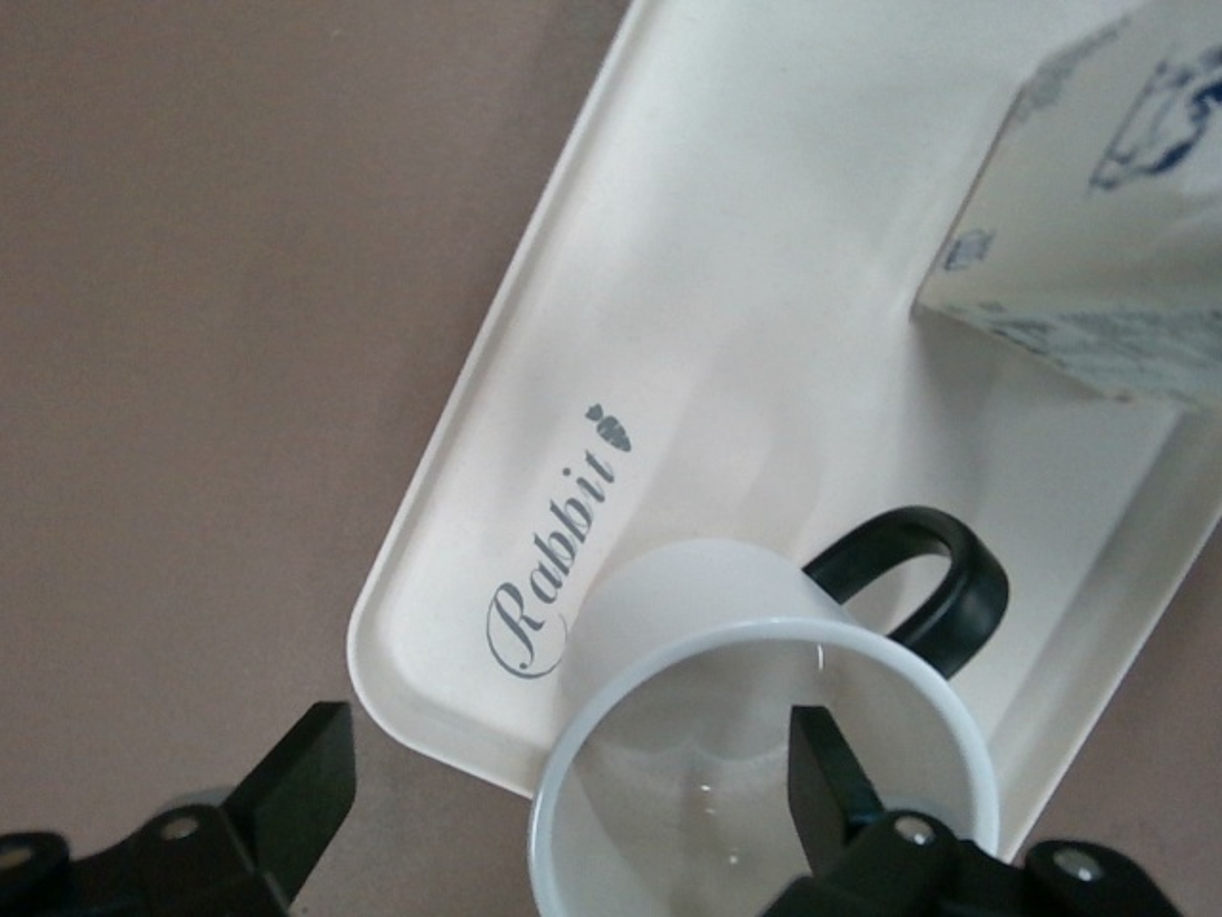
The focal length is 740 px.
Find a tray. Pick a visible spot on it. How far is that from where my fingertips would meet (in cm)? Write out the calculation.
Where the fingertips would meet: at (570, 746), depth ≈ 16.4 cm
Tray: at (701, 358), depth ≈ 21.9 cm
Forward = object depth − fingertip depth = 21.9 − 16.4 = 5.5 cm
Right of the fingertips ≈ 3.5 cm
Down from the fingertips ≈ -9.4 cm
Total distance = √(forward² + right² + down²) = √(5.5² + 3.5² + (-9.4)²) = 11.4 cm
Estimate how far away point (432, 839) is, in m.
0.242
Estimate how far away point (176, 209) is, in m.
0.211
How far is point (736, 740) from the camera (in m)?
0.236
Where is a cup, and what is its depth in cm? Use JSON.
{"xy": [659, 816], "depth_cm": 22.9}
